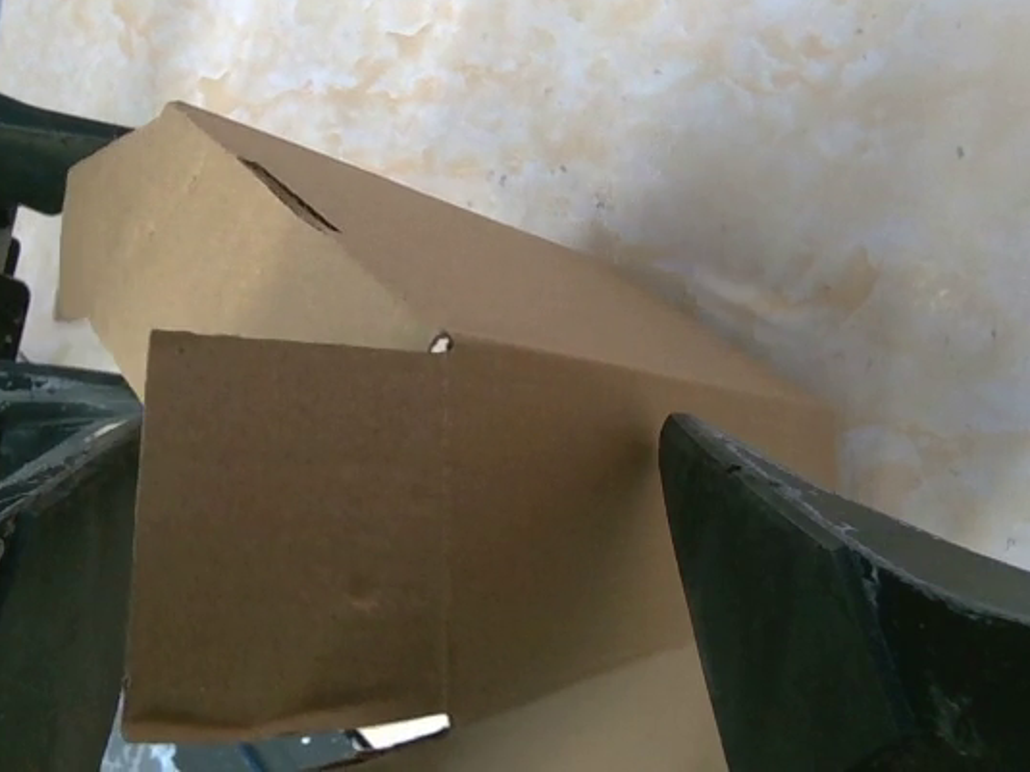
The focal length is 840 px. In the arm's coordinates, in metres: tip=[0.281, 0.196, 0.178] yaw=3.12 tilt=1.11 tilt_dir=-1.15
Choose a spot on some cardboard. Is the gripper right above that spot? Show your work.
Cardboard: at (411, 378)
Going straight down, the gripper lands at: (747, 407)
Error right in the image ≈ 0.028 m (measured in the arm's xy plane; from this camera angle, the point appears left of the landing spot)
Error up in the image ≈ 0.009 m
Image right, in the arm's axes = (cos(yaw), sin(yaw)) = (cos(3.12), sin(3.12)) = (-1.000, 0.022)
Image up, in the arm's axes = (-sin(yaw), cos(yaw)) = (-0.022, -1.000)
Move = error right × image right + error up × image up = 0.028 × (-1.000, 0.022) + 0.009 × (-0.022, -1.000) = (-0.028, -0.008) m
Target = tip + move = (0.281, 0.196) + (-0.028, -0.008) = (0.253, 0.188) m
Length of the move = √((-0.028)² + (-0.008)²) = 0.029 m
Lined up (within 0.02 m)? 0.029 ≥ 0.02, so no
